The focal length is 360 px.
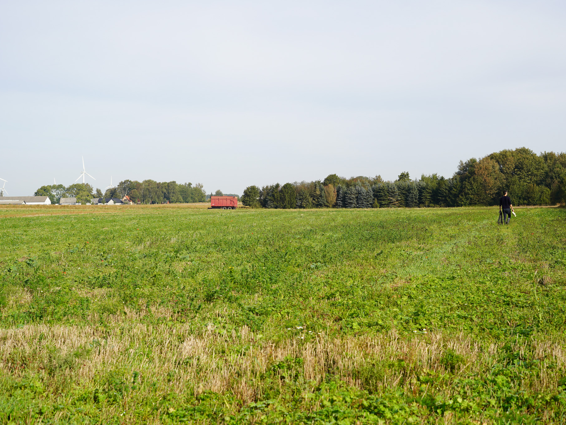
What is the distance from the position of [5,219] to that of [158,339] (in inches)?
1675

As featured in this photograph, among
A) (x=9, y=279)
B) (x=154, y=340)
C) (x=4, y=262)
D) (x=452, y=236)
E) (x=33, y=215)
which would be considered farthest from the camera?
(x=33, y=215)

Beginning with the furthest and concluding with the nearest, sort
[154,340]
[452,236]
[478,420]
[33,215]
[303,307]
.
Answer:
[33,215] → [452,236] → [303,307] → [154,340] → [478,420]

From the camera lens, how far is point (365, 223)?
108ft

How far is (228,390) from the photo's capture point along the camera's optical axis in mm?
5652

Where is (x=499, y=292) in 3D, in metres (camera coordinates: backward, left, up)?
(-9.96, -6.04, -2.25)

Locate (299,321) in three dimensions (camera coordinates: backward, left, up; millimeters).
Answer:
(-8490, -387, -2550)

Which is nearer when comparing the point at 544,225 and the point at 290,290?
the point at 290,290

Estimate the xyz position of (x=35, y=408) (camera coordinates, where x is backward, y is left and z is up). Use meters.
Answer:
(-4.99, 3.32, -2.64)

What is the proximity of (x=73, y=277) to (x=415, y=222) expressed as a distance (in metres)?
27.5

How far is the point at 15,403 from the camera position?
4.98 meters

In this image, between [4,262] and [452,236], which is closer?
[4,262]

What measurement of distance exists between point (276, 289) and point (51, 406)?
672 centimetres

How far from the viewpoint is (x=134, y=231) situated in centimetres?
2706

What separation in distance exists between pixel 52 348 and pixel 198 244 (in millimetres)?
13468

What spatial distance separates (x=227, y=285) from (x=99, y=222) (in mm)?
30495

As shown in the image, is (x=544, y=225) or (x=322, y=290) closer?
(x=322, y=290)

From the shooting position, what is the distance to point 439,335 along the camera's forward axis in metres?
7.11

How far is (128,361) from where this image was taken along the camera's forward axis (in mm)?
6422

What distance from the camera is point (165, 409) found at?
515 cm

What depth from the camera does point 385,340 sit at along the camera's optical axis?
711cm

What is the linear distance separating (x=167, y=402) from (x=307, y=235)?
19.0 meters

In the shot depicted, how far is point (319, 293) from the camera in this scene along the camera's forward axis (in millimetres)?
10681
